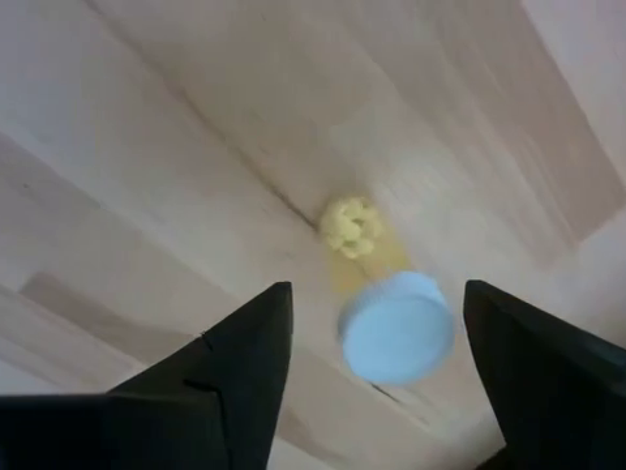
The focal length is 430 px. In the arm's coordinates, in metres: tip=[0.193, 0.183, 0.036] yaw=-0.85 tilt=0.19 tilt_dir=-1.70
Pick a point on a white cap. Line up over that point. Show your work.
White cap: pixel (395, 324)
Where the gripper would land: (389, 306)
Gap right in the picture ≈ -0.002 m
Gap up in the picture ≈ 0.007 m, ignoring height (the point only appears below the landing spot because of the viewpoint)
Picture right, in the arm's axes = (cos(yaw), sin(yaw)) = (cos(-0.85), sin(-0.85)) = (0.660, -0.751)
Picture up, in the arm's axes = (-sin(yaw), cos(yaw)) = (0.751, 0.660)
Move = gap right × picture right + gap up × picture up = -0.002 × (0.660, -0.751) + 0.007 × (0.751, 0.660) = (0.004, 0.006) m
Target = tip + move = (0.193, 0.183) + (0.004, 0.006) = (0.197, 0.189) m
Length of the move = √(0.004² + 0.006²) = 0.007 m
Lined up before the move (within 0.02 m)? 0.007 < 0.02, so yes
